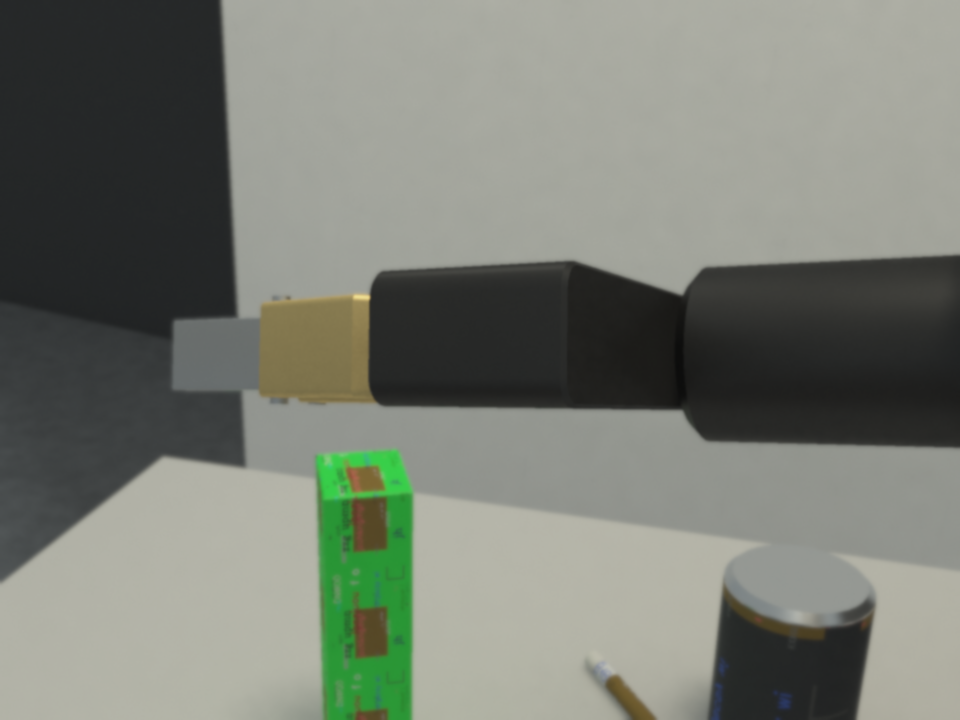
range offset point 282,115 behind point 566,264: 79.1 cm
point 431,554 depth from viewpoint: 78.7 cm
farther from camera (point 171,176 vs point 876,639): Point 171,176
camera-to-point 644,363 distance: 22.6 cm
